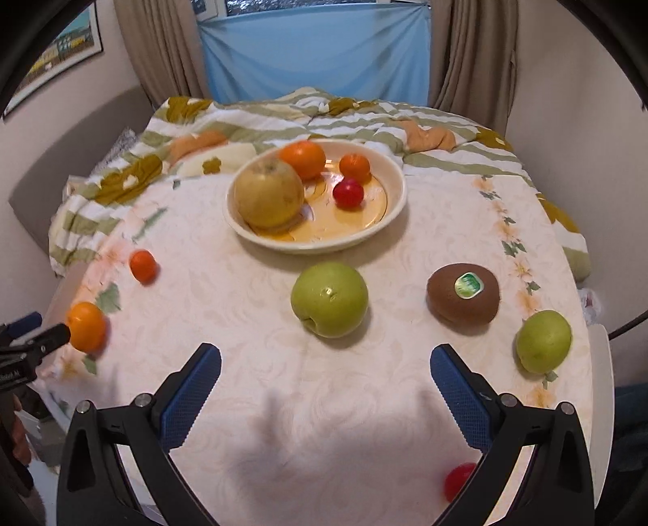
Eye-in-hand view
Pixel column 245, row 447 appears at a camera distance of 14.3 cm.
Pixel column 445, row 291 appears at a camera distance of 17.1 cm.
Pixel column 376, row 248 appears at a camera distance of 23.6 cm.
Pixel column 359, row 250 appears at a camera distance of 23.5 cm.
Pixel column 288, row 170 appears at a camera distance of 22.4 cm.
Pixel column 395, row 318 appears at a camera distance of 19.5 cm.
